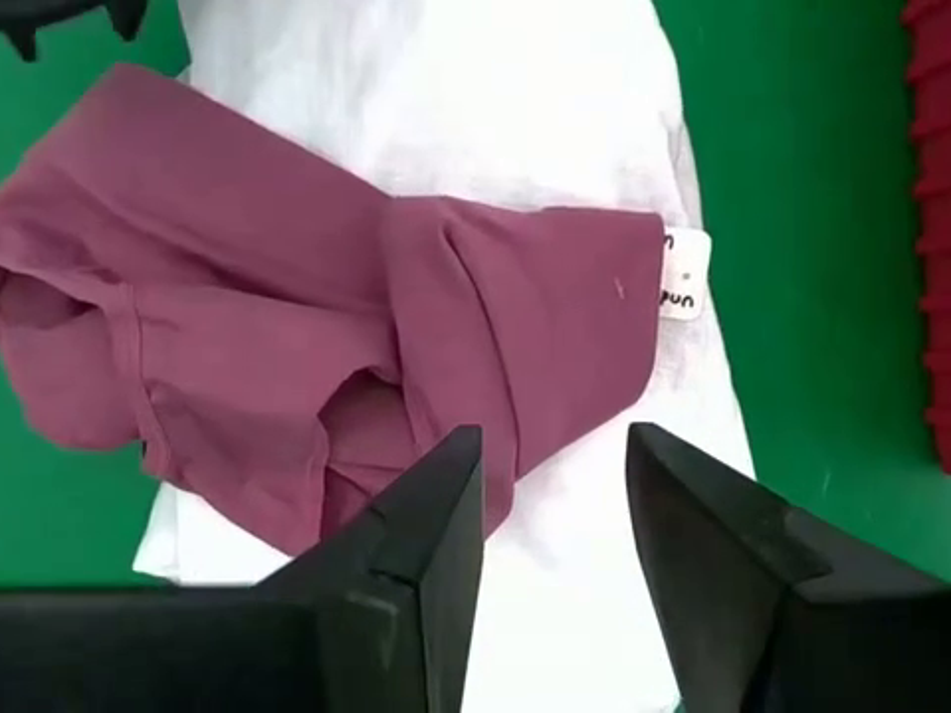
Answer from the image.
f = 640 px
Prompt: How far are the pincers' tips from the maroon garment located at 258,339 in centimeters? Digits only.
Response: 11.9

